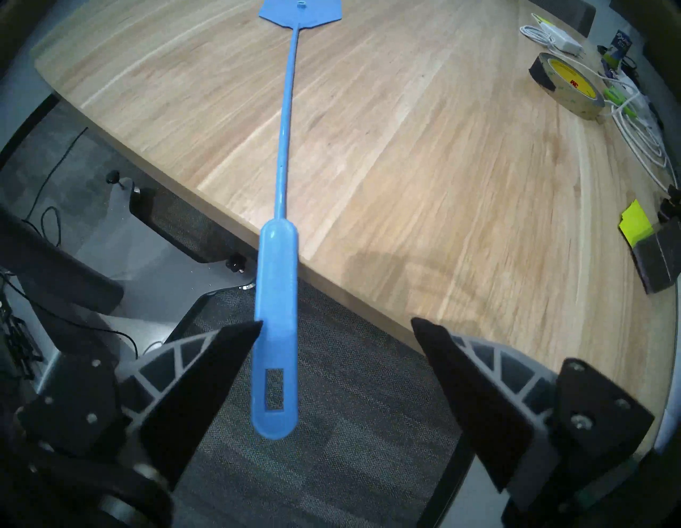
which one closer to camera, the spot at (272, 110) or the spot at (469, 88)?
the spot at (272, 110)
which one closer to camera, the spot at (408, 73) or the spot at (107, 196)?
the spot at (408, 73)
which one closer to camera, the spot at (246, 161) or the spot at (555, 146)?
the spot at (246, 161)
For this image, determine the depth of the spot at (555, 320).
about 14.7 cm
